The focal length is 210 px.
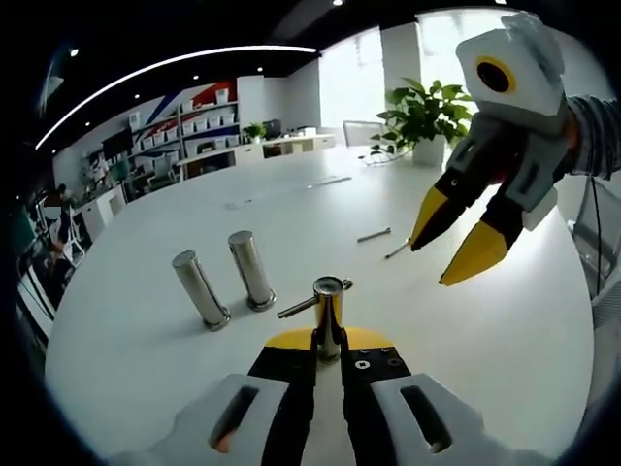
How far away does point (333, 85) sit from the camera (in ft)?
10.778

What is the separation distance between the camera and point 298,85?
411.3cm

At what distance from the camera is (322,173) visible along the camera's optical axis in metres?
0.560

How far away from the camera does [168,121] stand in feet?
10.484

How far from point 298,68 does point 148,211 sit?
5422 millimetres

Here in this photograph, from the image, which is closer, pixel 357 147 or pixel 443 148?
pixel 443 148

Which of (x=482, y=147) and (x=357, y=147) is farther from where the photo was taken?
(x=357, y=147)

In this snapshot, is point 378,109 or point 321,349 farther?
point 378,109

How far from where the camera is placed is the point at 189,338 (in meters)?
0.127

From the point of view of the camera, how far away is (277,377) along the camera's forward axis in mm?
62

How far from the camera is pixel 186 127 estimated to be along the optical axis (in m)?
3.370

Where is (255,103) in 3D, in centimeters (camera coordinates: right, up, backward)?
(-172.7, 338.1, -418.2)

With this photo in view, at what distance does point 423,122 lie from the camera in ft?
1.919

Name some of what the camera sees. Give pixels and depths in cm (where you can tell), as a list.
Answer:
- cotter pin (308, 305)
- upright metal pin (328, 300): 8.9 cm

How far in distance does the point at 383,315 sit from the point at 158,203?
0.684m

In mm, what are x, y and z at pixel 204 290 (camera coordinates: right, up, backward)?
(-86, -38, -126)

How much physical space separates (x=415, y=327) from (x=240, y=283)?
0.162 metres

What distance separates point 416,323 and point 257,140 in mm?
3282
